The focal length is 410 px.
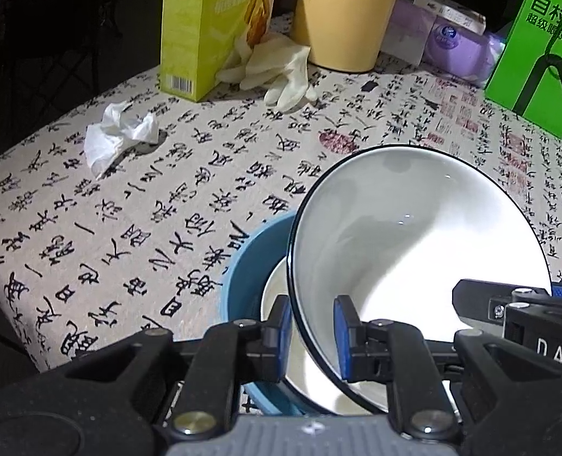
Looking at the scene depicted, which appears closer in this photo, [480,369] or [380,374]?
[480,369]

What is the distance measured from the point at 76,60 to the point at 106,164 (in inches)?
63.81

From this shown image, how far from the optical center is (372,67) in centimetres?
59.1

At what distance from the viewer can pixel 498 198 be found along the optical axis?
6.51 inches

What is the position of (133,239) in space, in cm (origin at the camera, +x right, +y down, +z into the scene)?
(-11.0, 1.0, 29.1)

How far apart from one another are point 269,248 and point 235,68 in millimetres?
305

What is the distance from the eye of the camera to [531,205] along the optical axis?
0.42 meters

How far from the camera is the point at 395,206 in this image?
181mm

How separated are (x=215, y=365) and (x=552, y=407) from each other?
6.6 cm

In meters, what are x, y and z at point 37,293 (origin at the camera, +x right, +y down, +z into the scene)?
(-0.169, 0.047, 0.242)

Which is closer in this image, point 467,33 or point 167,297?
point 167,297

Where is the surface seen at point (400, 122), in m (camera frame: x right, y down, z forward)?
(0.149, -0.133, 0.483)

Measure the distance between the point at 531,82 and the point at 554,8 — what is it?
14.2 cm

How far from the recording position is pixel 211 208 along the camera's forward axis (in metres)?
0.33

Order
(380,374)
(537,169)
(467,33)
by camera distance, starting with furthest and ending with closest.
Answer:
(467,33)
(537,169)
(380,374)

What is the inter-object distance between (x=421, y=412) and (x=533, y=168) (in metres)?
0.55

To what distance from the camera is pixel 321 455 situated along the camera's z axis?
54 mm

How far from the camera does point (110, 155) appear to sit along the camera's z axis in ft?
1.09

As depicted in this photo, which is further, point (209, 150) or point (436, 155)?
point (209, 150)

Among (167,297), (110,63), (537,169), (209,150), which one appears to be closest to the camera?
(167,297)

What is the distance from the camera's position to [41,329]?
0.756ft

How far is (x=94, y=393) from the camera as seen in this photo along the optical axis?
0.07m

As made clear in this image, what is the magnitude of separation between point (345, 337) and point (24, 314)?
23.3 cm
